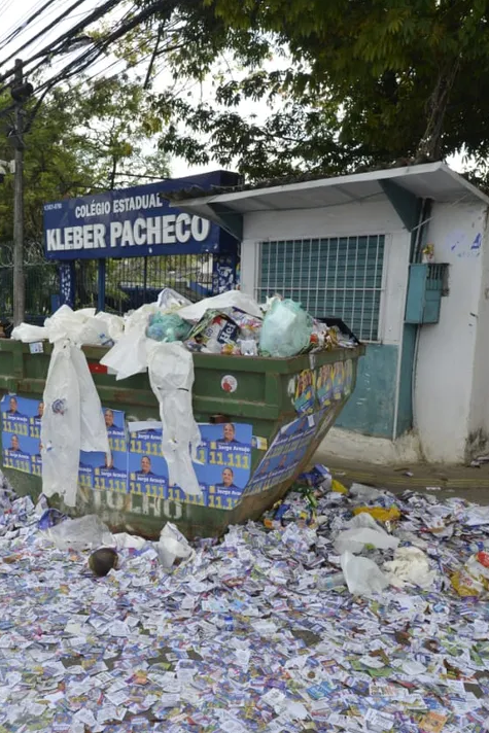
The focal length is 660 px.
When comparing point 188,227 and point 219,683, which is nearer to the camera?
point 219,683

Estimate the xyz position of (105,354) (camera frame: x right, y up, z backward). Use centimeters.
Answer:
(-80, 7, -377)

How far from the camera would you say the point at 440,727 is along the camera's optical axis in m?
2.37

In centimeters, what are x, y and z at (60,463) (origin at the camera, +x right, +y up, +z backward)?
(-113, -60, -396)

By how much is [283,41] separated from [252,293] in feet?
9.38

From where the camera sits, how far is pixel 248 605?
10.5 feet

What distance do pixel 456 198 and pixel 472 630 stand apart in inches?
159

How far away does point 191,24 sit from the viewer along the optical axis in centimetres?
865

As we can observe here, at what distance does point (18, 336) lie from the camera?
419 cm

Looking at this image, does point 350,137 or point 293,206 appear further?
point 350,137

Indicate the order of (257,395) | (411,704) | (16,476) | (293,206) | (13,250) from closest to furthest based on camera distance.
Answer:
1. (411,704)
2. (257,395)
3. (16,476)
4. (293,206)
5. (13,250)

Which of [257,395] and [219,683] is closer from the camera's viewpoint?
[219,683]

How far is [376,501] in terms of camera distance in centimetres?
461

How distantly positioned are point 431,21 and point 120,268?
644cm

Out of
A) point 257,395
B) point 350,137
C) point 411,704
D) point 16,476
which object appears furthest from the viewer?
point 350,137

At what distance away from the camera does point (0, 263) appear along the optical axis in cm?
1423

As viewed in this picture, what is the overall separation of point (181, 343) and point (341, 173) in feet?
10.6

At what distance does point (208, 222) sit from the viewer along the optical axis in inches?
304

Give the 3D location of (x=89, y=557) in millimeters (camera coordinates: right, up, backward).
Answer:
(-896, -1102, -3686)

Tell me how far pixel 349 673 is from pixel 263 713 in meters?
0.47

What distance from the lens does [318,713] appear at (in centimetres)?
241

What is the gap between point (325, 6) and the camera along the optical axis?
558 cm

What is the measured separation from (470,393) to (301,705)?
4250mm
